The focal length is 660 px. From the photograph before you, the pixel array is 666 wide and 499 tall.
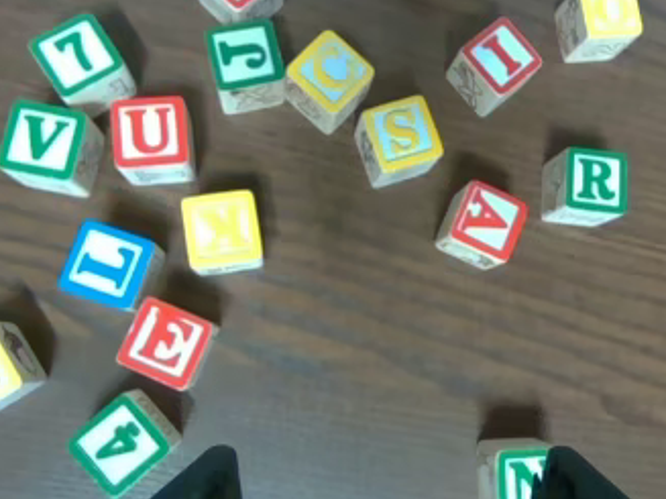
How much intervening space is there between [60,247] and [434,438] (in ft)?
0.62

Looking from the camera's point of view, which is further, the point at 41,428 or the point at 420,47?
the point at 420,47

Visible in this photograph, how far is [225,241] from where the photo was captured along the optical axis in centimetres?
28.0

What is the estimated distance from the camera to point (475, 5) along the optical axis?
337 mm

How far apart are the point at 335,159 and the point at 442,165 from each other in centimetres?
5.3

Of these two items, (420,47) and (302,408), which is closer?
(302,408)

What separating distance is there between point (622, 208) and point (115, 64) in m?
0.23

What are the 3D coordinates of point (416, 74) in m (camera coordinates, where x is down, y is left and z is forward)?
(-0.088, -0.042, 0.329)

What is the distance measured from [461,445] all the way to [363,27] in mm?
209

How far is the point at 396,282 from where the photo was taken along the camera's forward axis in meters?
0.31

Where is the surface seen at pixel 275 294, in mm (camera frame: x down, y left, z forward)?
(21, 26, 308)

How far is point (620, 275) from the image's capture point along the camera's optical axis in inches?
12.70

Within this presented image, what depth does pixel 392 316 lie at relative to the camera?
1.020 feet

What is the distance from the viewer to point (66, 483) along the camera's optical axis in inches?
11.42

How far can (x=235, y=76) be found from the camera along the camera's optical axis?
0.29m

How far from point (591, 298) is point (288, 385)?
0.505 feet

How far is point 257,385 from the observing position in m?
0.30

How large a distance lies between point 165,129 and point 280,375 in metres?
0.12

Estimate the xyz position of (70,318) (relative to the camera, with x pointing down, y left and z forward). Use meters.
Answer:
(0.030, 0.115, 0.300)

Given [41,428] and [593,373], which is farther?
[593,373]

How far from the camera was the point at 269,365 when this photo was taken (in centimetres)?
30.4
